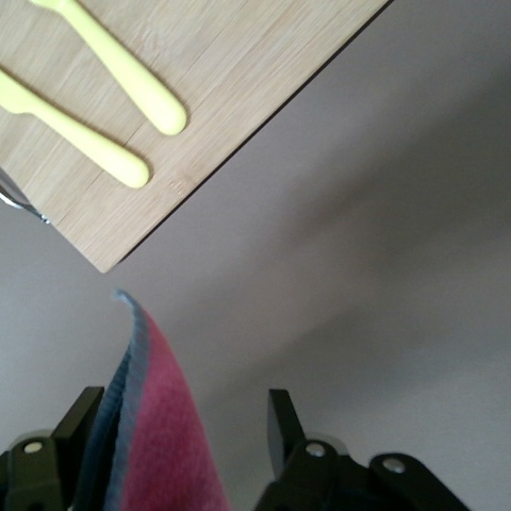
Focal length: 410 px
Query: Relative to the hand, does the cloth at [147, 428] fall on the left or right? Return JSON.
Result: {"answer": "left"}
